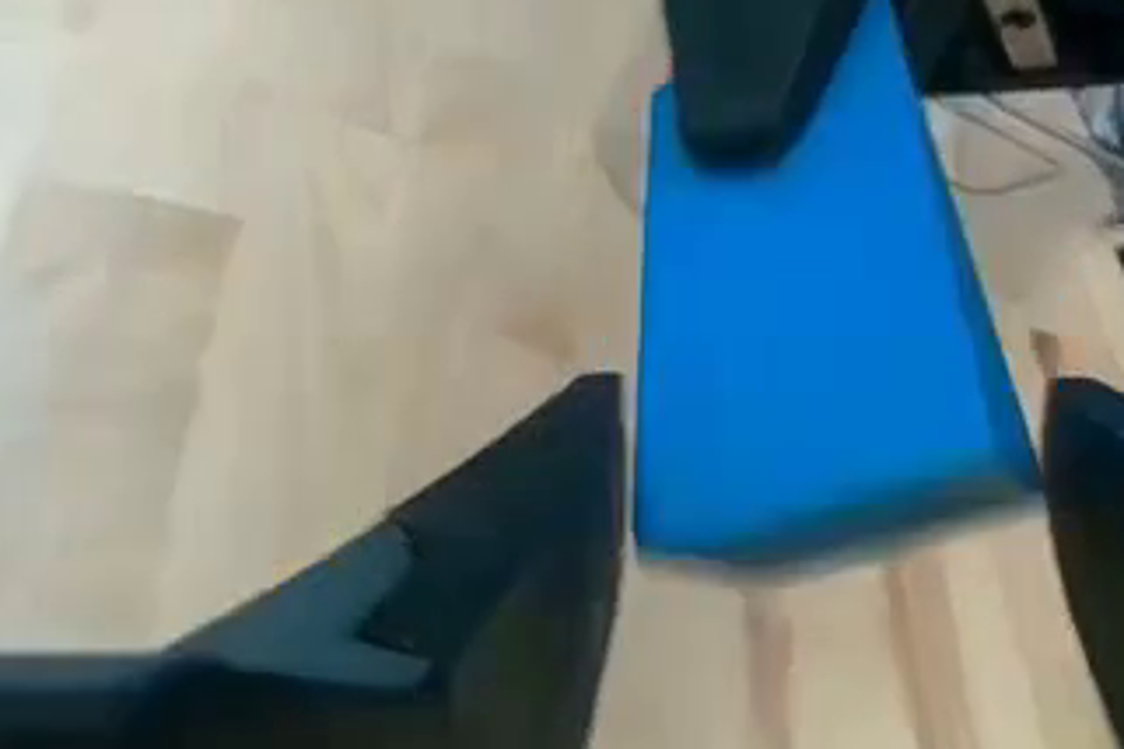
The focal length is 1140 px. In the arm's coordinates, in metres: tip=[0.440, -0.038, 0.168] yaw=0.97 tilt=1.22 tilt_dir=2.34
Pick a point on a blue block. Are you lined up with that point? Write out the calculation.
Blue block: at (835, 435)
Spot straight below the gripper: (836, 448)
Gap right in the picture ≈ -0.008 m
Gap up in the picture ≈ -0.009 m
Picture right, in the arm's axes = (cos(yaw), sin(yaw)) = (cos(0.97), sin(0.97)) = (0.565, 0.825)
Picture up, in the arm's axes = (-sin(yaw), cos(yaw)) = (-0.825, 0.565)
Move = gap right · picture right + gap up · picture up = -0.008 · (0.565, 0.825) + (-0.009) · (-0.825, 0.565) = (0.003, -0.012) m
Goal = tip + move = (0.440, -0.038) + (0.003, -0.012) = (0.443, -0.050) m
Length of the move = √(0.003² + (-0.012)²) = 0.012 m
Lined up (within 0.02 m)? 0.012 < 0.02, so yes
